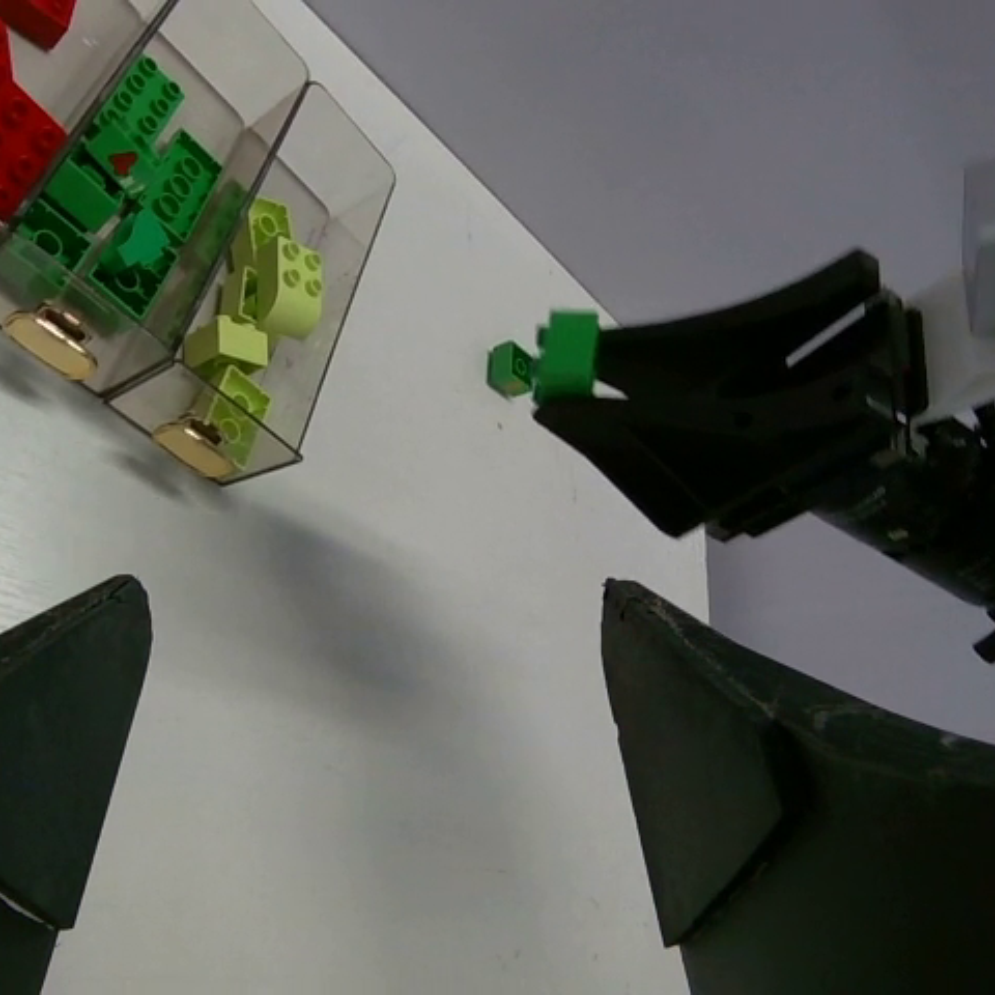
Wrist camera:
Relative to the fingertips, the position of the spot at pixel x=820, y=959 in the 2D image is lower.
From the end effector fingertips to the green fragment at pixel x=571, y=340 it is 21 centimeters.
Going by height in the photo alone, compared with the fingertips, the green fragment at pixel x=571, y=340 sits higher.
